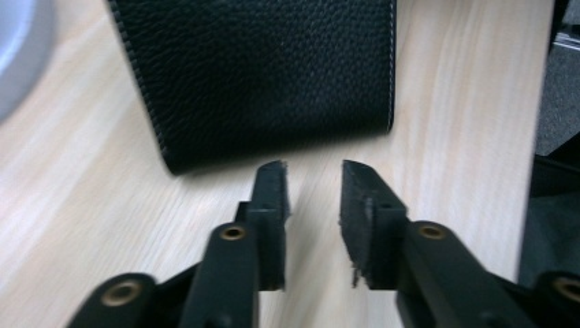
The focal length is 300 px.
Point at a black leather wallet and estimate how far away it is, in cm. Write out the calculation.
Position in the image: (264, 73)
Opposite edges: (140, 86), (393, 86)
Size in pixels = 393 − 140 = 253 px
Actual size ≈ 11.2 cm
Distance = focal length × actual size / size in pixels = 300 × 11.2 / 253 = 13.3 cm
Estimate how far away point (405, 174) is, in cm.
13.6
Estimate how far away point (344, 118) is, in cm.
13.8
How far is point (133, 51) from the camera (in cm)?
11.8
